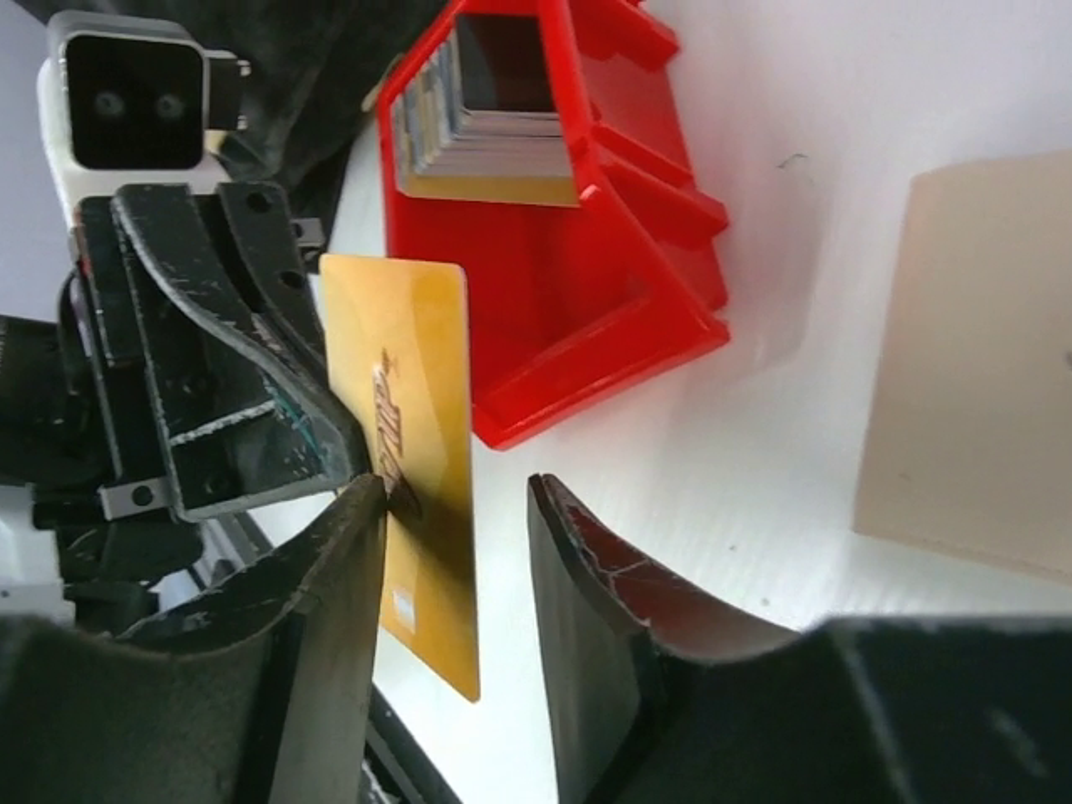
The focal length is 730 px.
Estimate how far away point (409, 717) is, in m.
0.387
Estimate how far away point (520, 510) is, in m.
0.340
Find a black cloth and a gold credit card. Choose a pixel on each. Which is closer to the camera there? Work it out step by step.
Black cloth: at (320, 46), depth ≈ 42.8 cm
Gold credit card: at (394, 300), depth ≈ 13.5 cm
Depths: 13.5 < 42.8
Answer: gold credit card
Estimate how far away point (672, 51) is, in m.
0.301
